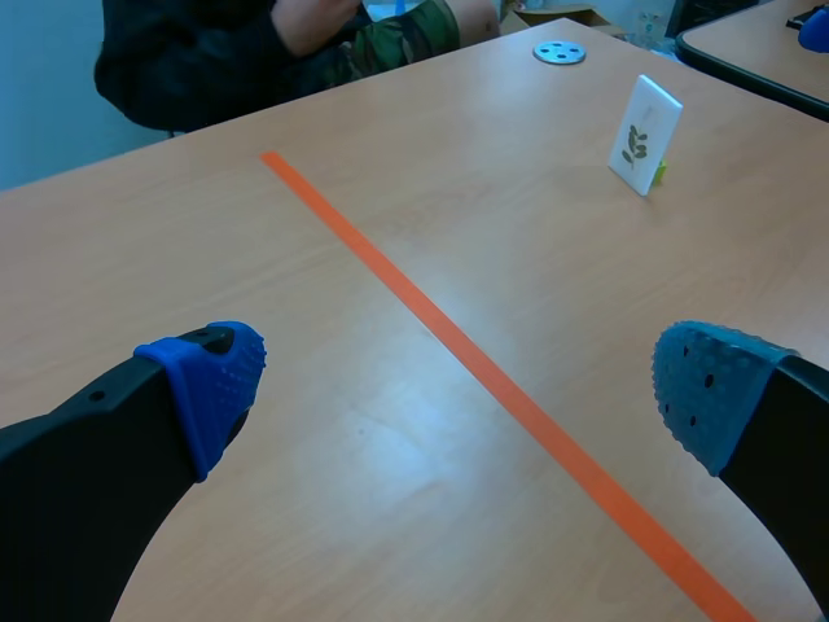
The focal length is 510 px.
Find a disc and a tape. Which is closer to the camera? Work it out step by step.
Disc: at (557, 53), depth ≈ 72.8 cm
Tape: at (437, 320), depth ≈ 40.1 cm
Compare the depths: 40.1 < 72.8
Closer to the camera: tape
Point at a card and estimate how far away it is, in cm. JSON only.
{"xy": [644, 134], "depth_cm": 49.7}
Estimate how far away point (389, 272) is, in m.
0.432
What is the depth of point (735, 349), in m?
0.086
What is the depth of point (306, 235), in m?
0.458
